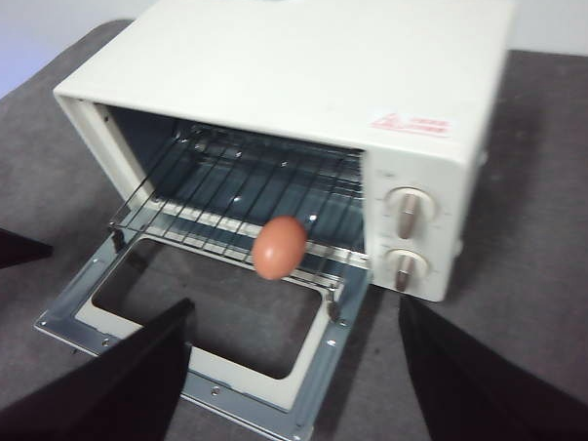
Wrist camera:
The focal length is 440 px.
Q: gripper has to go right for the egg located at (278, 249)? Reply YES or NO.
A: NO
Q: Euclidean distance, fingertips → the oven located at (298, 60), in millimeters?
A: 284 millimeters
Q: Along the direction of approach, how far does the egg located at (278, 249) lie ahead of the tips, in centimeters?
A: 22.8 centimeters
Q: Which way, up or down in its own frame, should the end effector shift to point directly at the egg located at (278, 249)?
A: down
